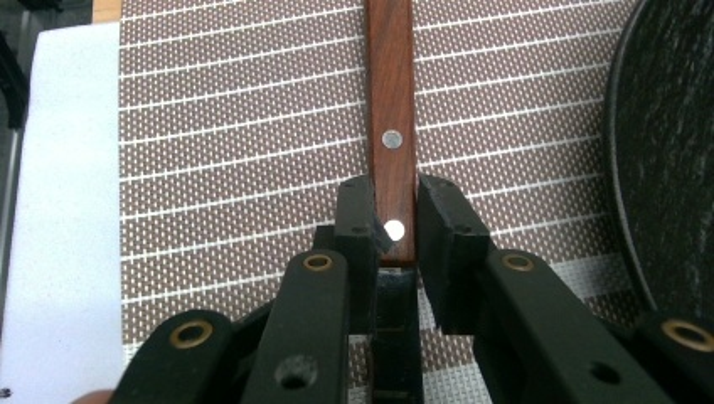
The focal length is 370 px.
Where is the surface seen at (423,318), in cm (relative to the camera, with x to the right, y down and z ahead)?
(1.8, 3.1, 9.7)

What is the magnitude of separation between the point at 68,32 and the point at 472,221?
0.157 m

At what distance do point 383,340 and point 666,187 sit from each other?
0.086 meters

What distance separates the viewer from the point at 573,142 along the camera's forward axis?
0.389 feet

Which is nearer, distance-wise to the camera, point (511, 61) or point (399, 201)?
point (399, 201)

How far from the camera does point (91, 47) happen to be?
13.2cm

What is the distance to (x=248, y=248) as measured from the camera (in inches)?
4.39

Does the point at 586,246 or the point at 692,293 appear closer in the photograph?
the point at 692,293

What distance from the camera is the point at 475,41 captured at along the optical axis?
0.130m

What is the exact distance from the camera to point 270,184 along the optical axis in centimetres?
11.7

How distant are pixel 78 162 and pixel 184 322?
0.093 meters

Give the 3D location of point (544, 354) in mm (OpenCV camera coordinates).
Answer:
(26, 21, 50)

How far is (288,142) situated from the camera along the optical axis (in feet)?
0.394

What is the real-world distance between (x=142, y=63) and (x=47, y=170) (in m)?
0.048

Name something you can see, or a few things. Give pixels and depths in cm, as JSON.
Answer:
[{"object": "wooden handle", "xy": [391, 93], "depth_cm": 9.8}]

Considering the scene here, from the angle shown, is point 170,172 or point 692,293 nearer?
point 692,293

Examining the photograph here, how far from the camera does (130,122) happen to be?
123 mm

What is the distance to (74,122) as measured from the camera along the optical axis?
0.124 m
